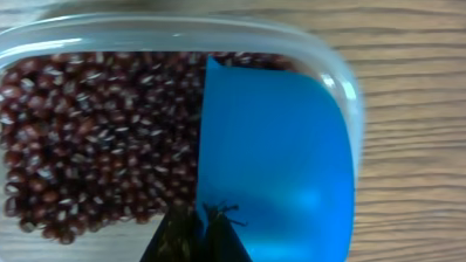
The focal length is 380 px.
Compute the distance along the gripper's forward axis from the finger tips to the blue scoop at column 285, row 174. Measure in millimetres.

Ignoring sideways offset, the blue scoop at column 285, row 174 is ahead of the fingertips along the gripper's pointing direction by 19 millimetres.

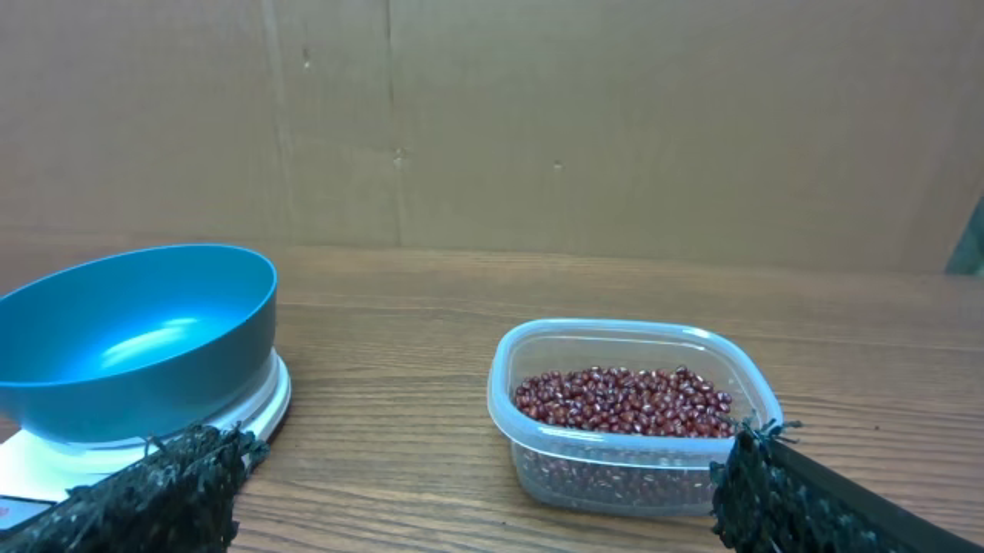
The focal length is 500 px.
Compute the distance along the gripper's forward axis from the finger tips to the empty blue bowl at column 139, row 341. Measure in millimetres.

Ignoring sideways offset, the empty blue bowl at column 139, row 341 is ahead of the fingertips along the gripper's pointing direction by 240 millimetres.

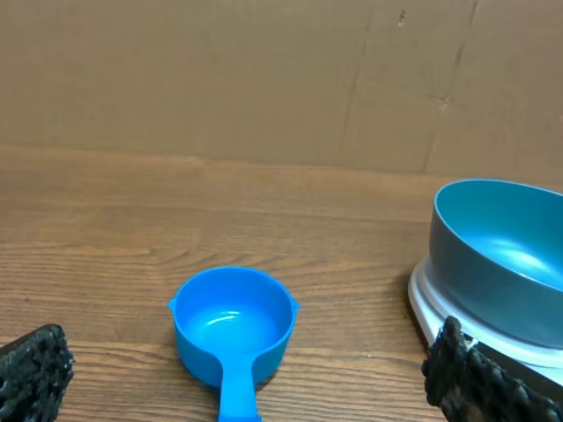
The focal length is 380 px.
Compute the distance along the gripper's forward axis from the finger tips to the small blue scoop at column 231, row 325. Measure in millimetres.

Ignoring sideways offset, the small blue scoop at column 231, row 325 is ahead of the fingertips along the gripper's pointing direction by 168 millimetres.

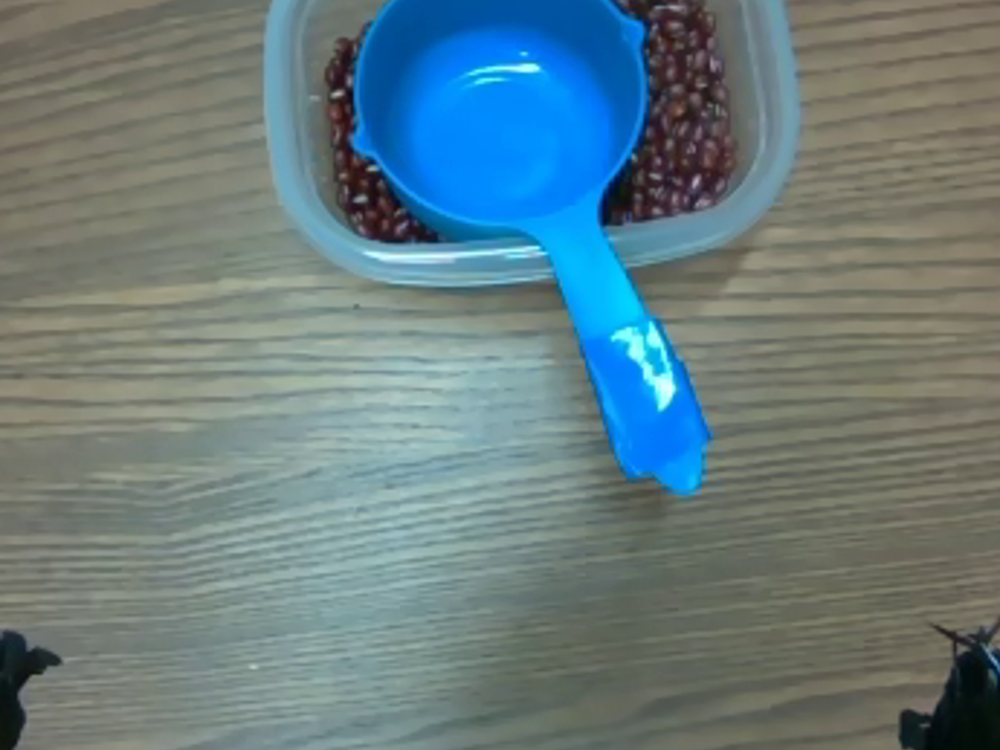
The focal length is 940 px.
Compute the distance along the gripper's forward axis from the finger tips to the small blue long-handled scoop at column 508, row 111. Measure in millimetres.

Ignoring sideways offset, the small blue long-handled scoop at column 508, row 111 is ahead of the fingertips along the gripper's pointing direction by 260 millimetres.

